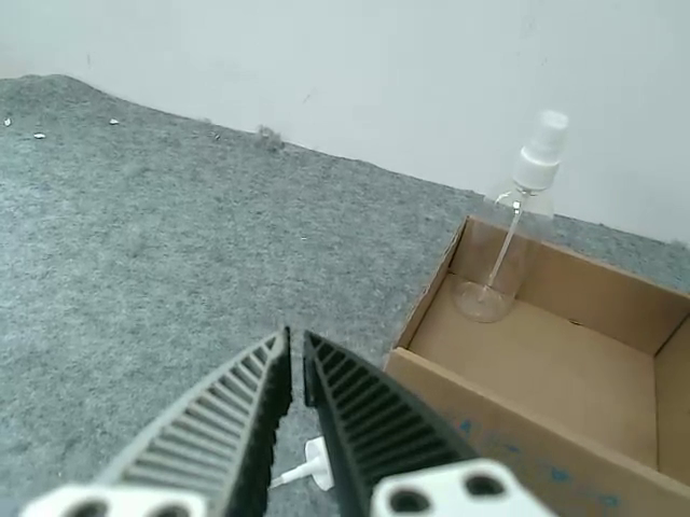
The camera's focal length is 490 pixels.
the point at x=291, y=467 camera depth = 0.270 metres
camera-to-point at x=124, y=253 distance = 0.400 metres
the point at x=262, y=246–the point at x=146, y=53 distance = 0.328 metres
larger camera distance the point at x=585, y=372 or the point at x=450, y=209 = the point at x=450, y=209
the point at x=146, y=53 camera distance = 0.585 metres
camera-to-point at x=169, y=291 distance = 0.379 metres
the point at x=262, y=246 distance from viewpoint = 0.429 metres
